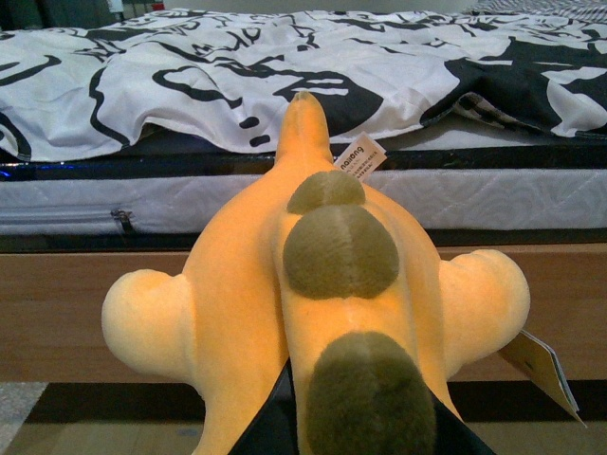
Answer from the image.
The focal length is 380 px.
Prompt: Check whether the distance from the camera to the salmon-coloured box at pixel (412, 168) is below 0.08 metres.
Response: No salmon-coloured box visible

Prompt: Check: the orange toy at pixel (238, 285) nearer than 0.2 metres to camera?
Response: Yes

